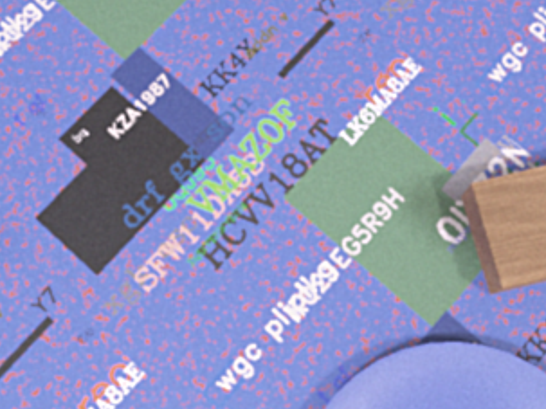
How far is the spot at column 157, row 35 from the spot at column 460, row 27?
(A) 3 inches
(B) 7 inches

(B) 7 inches

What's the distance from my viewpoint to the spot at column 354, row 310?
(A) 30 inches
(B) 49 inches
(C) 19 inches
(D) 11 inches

(C) 19 inches

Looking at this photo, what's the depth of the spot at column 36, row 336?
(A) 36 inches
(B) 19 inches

(B) 19 inches

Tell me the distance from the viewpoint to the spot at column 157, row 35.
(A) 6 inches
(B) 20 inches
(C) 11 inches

(B) 20 inches

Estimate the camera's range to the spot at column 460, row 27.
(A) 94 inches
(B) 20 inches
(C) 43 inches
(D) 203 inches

(B) 20 inches

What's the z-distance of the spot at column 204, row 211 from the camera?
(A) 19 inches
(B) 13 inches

(A) 19 inches

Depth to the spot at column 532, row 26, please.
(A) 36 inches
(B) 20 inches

(B) 20 inches

